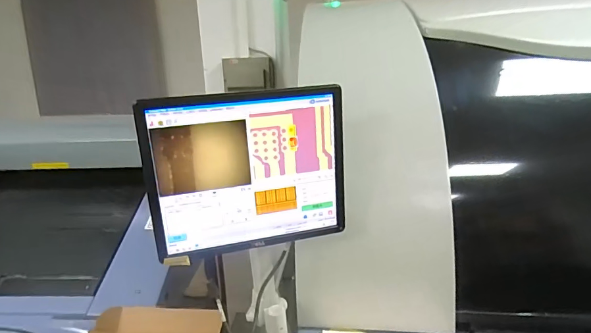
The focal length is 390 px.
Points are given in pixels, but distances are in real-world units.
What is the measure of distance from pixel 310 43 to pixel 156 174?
0.547 meters

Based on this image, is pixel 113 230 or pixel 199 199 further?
pixel 113 230

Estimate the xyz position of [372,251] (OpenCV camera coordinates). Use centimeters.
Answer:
(18.6, 20.5, 93.3)

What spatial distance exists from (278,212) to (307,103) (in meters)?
0.220

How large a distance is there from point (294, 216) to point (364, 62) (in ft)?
1.413

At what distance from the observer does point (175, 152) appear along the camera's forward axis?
0.680 m

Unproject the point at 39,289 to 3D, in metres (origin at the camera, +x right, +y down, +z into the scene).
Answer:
(-0.913, 0.437, 1.373)

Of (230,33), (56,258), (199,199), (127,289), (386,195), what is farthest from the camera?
(230,33)

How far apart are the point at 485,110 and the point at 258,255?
955 millimetres

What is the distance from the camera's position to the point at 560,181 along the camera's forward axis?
2030 mm

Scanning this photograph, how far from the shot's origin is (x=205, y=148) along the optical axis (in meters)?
0.694

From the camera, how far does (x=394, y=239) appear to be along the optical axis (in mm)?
919

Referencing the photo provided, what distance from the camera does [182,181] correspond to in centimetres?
69.4

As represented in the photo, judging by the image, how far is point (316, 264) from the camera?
94.4 centimetres

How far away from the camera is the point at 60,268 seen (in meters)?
1.420

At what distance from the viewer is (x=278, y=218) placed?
2.507 ft

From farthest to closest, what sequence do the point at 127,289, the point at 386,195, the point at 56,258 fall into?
the point at 56,258, the point at 127,289, the point at 386,195

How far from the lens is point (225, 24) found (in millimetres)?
1623

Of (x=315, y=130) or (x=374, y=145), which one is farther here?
(x=374, y=145)

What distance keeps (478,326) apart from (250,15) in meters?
1.361

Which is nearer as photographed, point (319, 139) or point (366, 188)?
point (319, 139)

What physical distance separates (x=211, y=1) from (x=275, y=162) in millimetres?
1142

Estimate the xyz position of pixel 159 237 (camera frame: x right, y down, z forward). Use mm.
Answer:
(-250, 131, 710)
